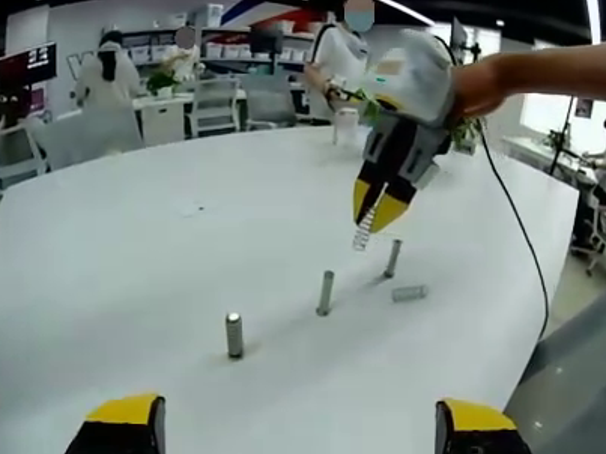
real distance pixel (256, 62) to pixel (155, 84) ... 2725 millimetres
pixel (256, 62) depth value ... 5250 millimetres
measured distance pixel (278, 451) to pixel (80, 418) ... 191 millimetres
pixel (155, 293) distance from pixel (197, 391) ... 162 millimetres
